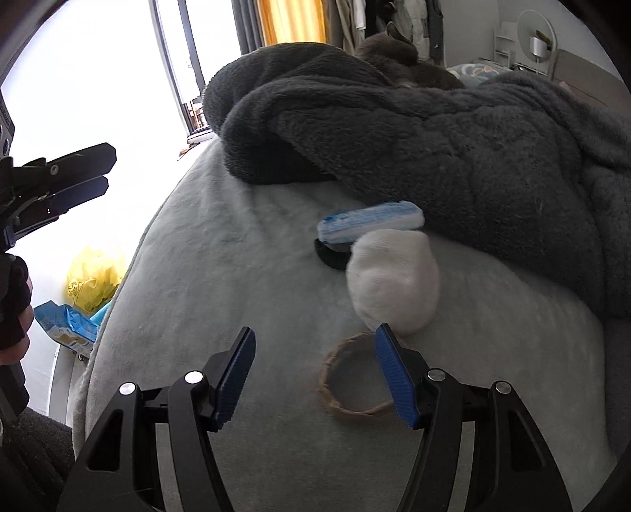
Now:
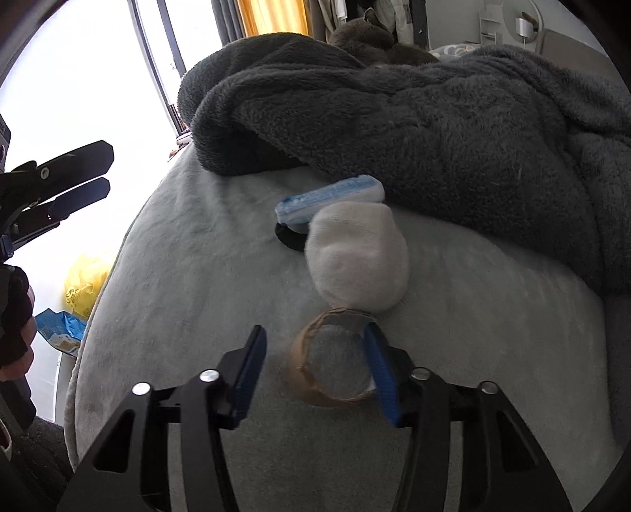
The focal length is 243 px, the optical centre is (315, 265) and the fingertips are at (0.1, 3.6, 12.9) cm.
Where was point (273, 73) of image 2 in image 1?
[314, 86]
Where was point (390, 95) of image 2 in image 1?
[423, 120]
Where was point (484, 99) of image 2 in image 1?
[511, 131]
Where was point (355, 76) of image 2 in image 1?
[391, 97]
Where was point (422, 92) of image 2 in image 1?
[453, 120]
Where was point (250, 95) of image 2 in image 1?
[290, 106]
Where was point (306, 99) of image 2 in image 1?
[347, 117]
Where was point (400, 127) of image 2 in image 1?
[436, 154]
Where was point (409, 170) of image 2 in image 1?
[442, 197]
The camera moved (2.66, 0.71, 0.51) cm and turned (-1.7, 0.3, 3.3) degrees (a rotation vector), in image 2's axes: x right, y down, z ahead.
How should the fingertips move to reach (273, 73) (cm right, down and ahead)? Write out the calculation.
Match in image 1: (314, 86)
Lens distortion: too large to triangulate
Depth by eye: about 16.5 cm
Right of the camera: about -3.9 cm
Down from the camera: about -17.4 cm
Offset = (right, down, depth) - fingertips = (-3.9, -17.4, 16.5) - (0.1, 3.6, 12.9) = (-4.0, -21.0, 3.6) cm
Between the fingers? no
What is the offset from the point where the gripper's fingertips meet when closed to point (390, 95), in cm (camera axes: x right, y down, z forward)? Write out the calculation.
Match in image 1: (423, 120)
Lens distortion: too large to triangulate
Depth by eye: about 19.0 cm
Right of the camera: about 7.4 cm
Down from the camera: about -17.0 cm
Offset = (right, down, depth) - fingertips = (7.4, -17.0, 19.0) - (0.1, 3.6, 12.9) = (7.3, -20.6, 6.1) cm
Between the fingers? no
